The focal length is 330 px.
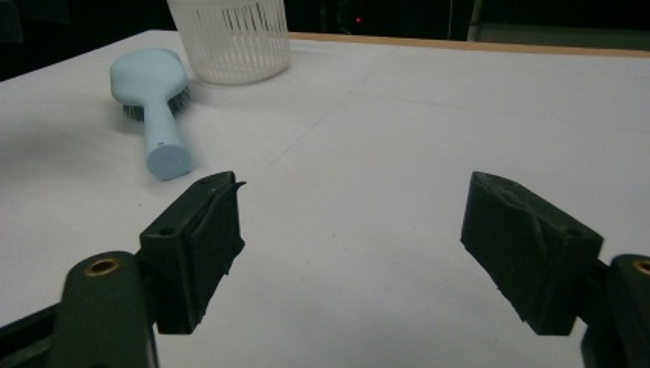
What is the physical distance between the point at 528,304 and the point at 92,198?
267 mm

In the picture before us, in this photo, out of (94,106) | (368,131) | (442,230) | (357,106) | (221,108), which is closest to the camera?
(442,230)

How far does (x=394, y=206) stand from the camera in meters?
0.200

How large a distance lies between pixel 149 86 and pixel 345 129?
0.186 meters

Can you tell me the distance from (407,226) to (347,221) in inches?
1.33

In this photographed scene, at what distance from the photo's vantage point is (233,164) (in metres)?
0.252

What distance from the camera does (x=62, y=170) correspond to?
27.0cm

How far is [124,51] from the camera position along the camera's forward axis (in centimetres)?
55.4

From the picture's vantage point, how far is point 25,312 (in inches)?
6.58

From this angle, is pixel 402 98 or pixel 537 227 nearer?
pixel 537 227

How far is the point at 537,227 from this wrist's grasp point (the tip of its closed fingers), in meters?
0.055

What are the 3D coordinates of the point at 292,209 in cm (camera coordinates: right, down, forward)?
(-2.0, 1.5, 20.7)

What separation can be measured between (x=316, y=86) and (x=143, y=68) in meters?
0.175

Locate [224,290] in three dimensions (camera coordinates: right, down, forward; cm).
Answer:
(-4.9, 5.3, 16.5)

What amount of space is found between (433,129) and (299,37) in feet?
1.200

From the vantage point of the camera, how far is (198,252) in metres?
0.071

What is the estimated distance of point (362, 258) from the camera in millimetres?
173

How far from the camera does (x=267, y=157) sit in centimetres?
25.5

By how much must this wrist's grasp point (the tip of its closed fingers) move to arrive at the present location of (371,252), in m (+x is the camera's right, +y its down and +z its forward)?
(0.016, 0.027, 0.063)

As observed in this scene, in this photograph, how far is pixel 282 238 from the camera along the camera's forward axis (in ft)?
0.620

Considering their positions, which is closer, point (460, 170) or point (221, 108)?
point (460, 170)

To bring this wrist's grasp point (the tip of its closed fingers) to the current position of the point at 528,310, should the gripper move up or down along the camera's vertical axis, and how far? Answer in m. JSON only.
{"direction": "down", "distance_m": 0.021}

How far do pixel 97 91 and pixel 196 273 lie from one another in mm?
450

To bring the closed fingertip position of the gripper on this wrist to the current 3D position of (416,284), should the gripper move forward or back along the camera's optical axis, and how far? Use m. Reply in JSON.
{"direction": "forward", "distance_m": 0.045}

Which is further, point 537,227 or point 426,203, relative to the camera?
point 426,203

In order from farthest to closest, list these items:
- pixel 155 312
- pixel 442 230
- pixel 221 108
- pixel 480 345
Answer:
1. pixel 221 108
2. pixel 442 230
3. pixel 480 345
4. pixel 155 312

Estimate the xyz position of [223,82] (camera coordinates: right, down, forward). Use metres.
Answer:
(-0.114, -0.116, 0.375)
